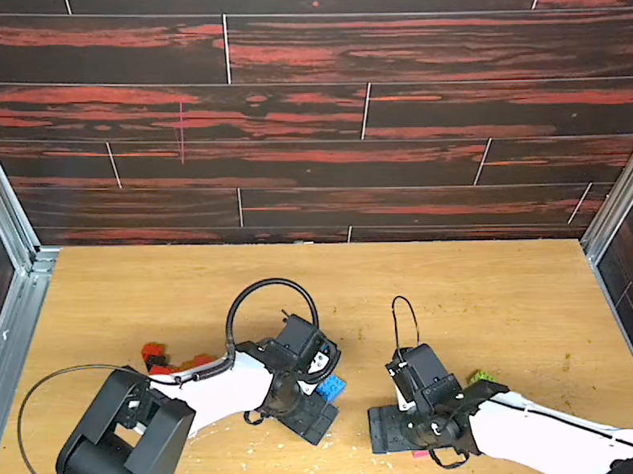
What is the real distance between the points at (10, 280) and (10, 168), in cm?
25.9
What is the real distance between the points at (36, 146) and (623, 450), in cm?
100.4
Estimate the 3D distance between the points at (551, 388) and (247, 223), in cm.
65.0
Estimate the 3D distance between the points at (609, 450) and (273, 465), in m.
0.53
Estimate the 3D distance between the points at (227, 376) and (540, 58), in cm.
71.1
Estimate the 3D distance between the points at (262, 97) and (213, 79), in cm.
8.4
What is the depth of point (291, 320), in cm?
81.7
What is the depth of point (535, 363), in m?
1.06
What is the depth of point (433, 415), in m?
0.70
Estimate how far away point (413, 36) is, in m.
0.89
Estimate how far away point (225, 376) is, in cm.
64.9
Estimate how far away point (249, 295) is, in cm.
89.5
